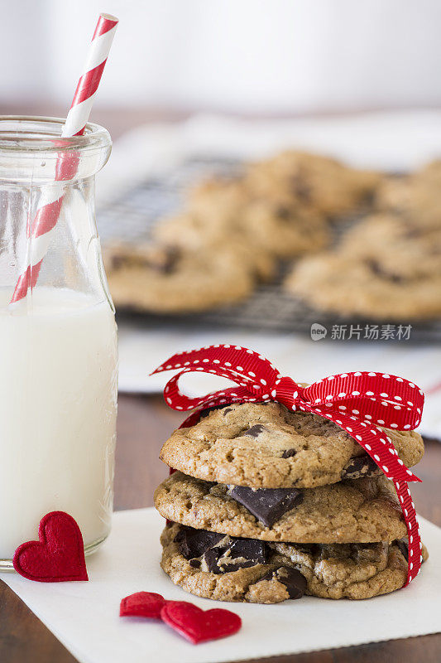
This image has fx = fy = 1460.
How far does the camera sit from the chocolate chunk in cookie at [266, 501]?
16.0 inches
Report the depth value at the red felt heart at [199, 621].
15.6 inches
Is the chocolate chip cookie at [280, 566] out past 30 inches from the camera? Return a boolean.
False
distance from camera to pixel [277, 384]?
17.5 inches
